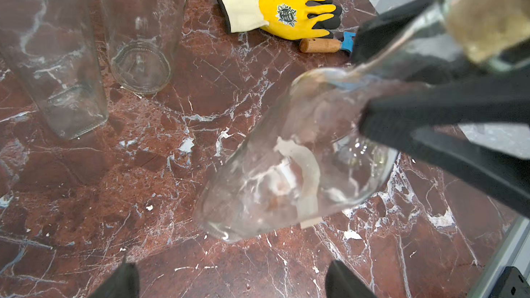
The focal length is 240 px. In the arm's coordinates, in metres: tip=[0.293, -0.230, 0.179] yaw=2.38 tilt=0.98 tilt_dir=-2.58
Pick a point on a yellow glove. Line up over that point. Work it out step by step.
Yellow glove: at (264, 8)
Where the gripper would land: (172, 271)
Error right in the image: about 0.111 m
Error up in the image: about 0.367 m
Image right, in the arm's axes = (cos(yaw), sin(yaw)) = (cos(2.38), sin(2.38)) = (-0.724, 0.690)
Image up, in the arm's axes = (-sin(yaw), cos(yaw)) = (-0.690, -0.724)
Move = error right * image right + error up * image up = 0.111 * (-0.724, 0.690) + 0.367 * (-0.690, -0.724) = (-0.334, -0.189) m
Goal = tip + move = (0.293, -0.230) + (-0.334, -0.189) = (-0.041, -0.419) m
Distance to move = sqrt((-0.334)^2 + (-0.189)^2) = 0.384 m
Already lined up (within 0.02 m)? 0.384 >= 0.02, so no
